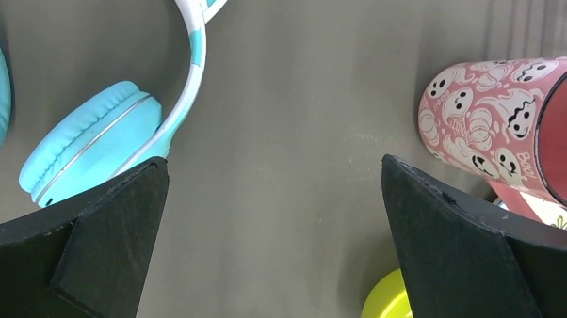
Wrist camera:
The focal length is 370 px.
Q1. To open up the sideways distance to the teal cat-ear headphones at (x=105, y=136), should the arm shift left or right as seen by the wrist camera?
A1. right

Q2. Putting the red tumbler at (x=487, y=127) and the teal cat-ear headphones at (x=105, y=136) in a lunchbox without changing their sideways order in the image, on which side does the teal cat-ear headphones at (x=105, y=136) end up: right or left?
A2. left

Q3. Moving the red tumbler at (x=487, y=127) the greatest distance sideways to touch a side border, which border, left or right, would it touch?
A3. left

